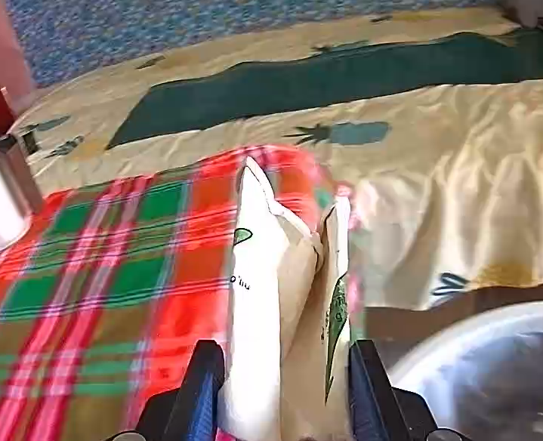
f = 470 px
hey which is further back, the point at x=125, y=153 or the point at x=380, y=141 the point at x=125, y=153
What's the depth to the point at x=519, y=46? A rough figure will do. Say it as you would aloud. one thousand nine millimetres
Estimate the distance that separates the point at x=390, y=61 and the point at x=81, y=328. A rough figure will do. Say it as you would aloud. nine hundred thirty-five millimetres
please estimate depth for the point at x=430, y=34
A rough figure will do. Say it as you would aloud. one thousand one hundred sixty-six millimetres
